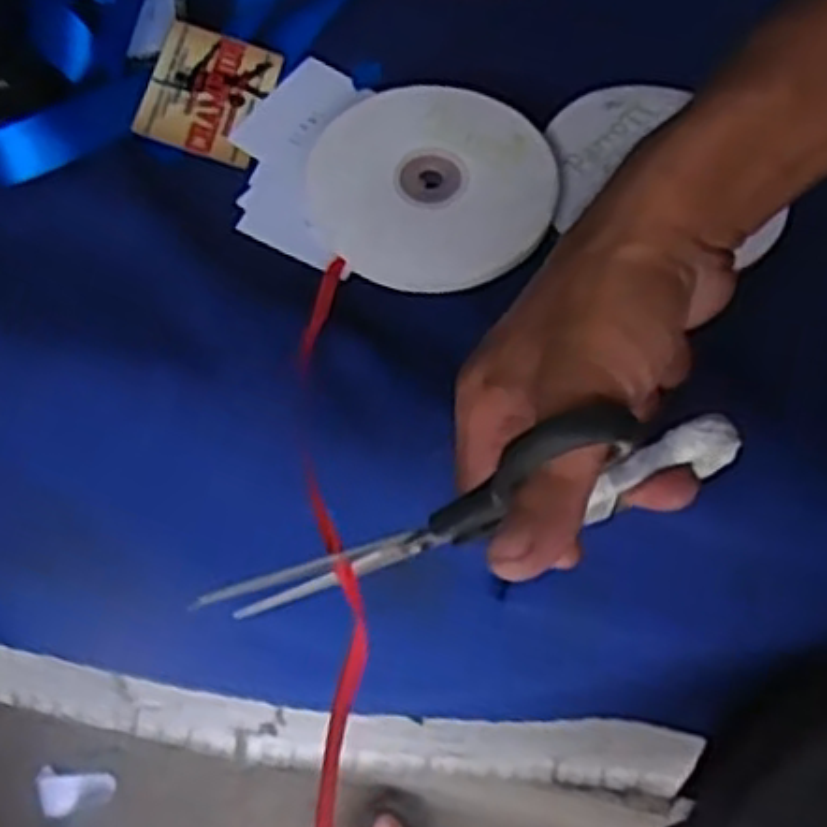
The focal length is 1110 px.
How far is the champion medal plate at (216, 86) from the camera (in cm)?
52.1
